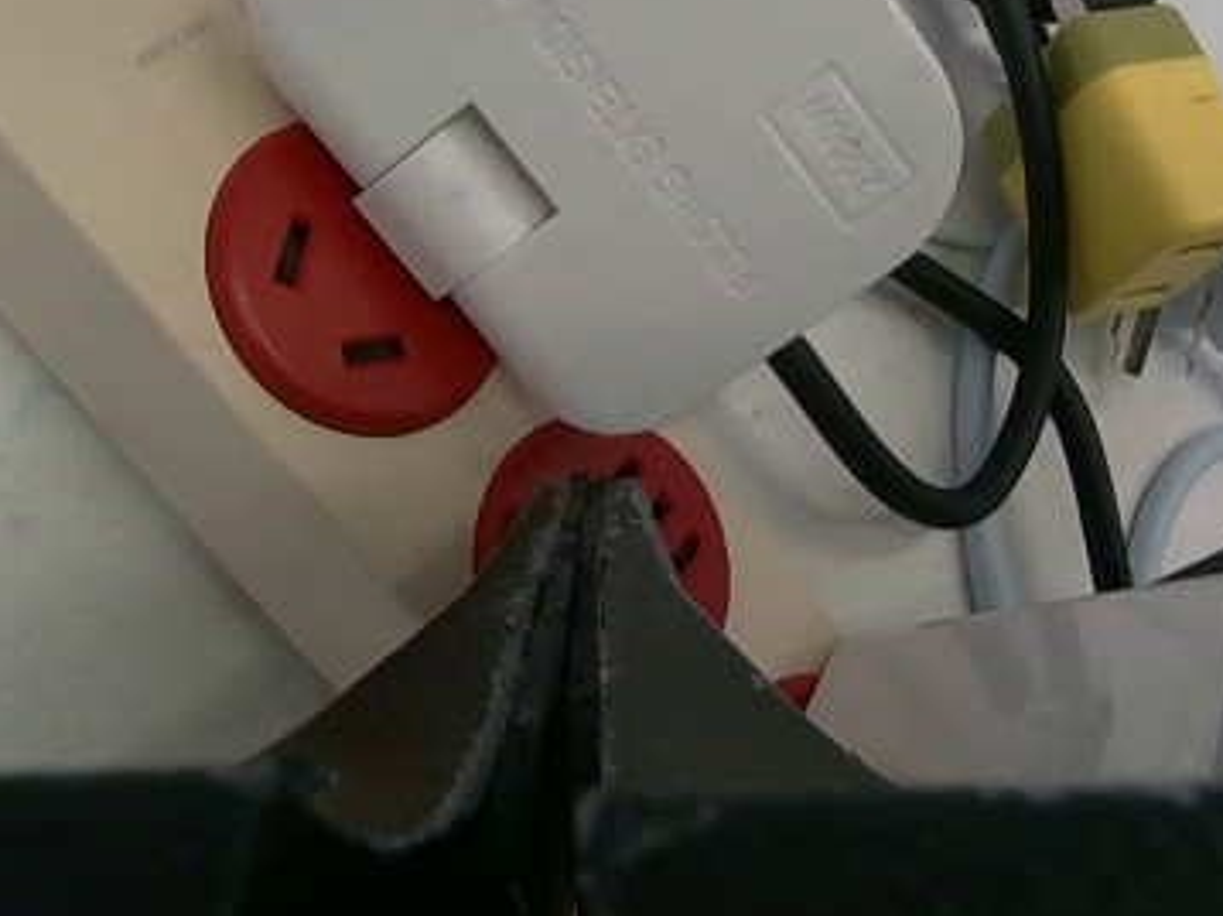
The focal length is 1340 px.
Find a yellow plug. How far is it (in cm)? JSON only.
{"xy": [1170, 189], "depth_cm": 22.3}
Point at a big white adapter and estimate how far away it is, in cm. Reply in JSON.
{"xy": [630, 111], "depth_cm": 12.6}
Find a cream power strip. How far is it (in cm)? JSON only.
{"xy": [76, 121], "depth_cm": 12.9}
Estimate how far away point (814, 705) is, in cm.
16.1
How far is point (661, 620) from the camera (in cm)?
10.2
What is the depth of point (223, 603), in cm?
16.0
